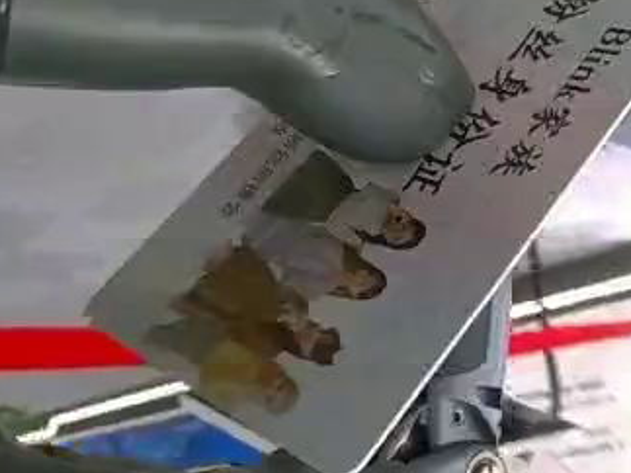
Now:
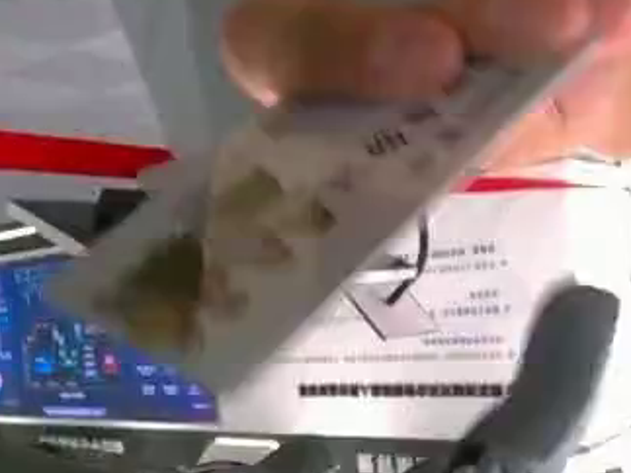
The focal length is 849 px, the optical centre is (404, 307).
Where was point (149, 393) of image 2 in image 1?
out of view
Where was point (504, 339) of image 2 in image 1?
out of view
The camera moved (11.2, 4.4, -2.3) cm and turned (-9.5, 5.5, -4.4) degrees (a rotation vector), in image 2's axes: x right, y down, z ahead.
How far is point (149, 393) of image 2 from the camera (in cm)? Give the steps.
Match in image 1: out of view, so can't triangulate
Depth ≈ 628.8 cm
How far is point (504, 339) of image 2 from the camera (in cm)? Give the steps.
Match in image 1: out of view, so can't triangulate
Depth ≈ 462.4 cm
